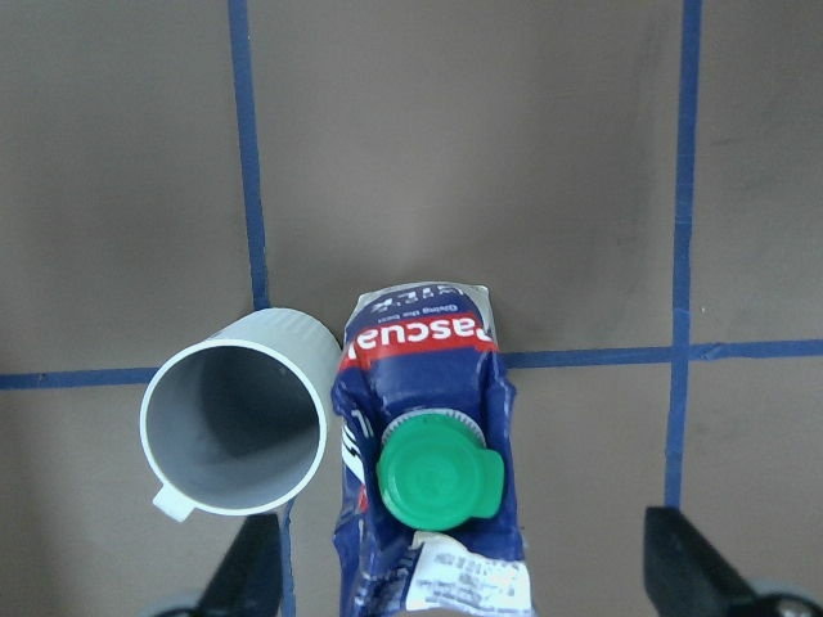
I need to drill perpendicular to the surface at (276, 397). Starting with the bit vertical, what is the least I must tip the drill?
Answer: ~3 deg
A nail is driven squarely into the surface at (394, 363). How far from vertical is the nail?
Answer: ~42 deg
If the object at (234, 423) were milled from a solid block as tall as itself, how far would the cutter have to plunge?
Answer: ~0.096 metres
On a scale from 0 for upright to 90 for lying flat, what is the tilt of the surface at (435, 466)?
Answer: ~79 deg
